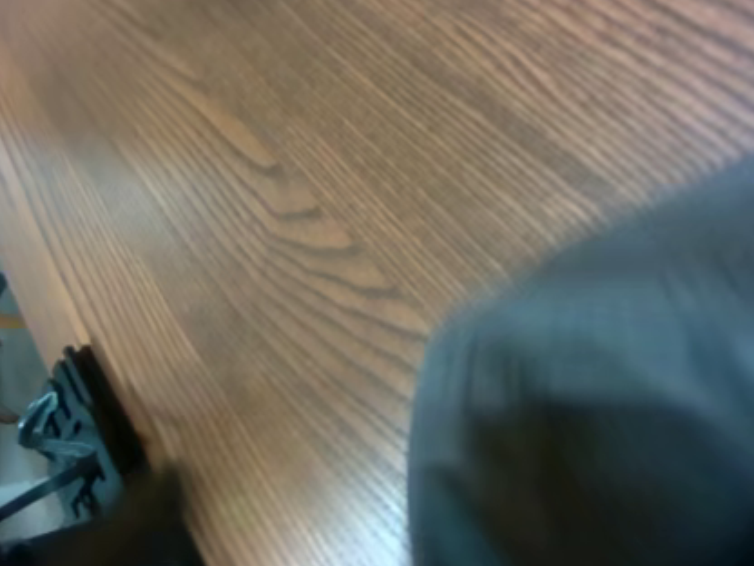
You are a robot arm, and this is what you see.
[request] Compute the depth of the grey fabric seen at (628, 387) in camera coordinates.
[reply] ~19.2 centimetres.
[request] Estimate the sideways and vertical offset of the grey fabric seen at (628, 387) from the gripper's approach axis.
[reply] Right by 10.6 centimetres, down by 4.2 centimetres.
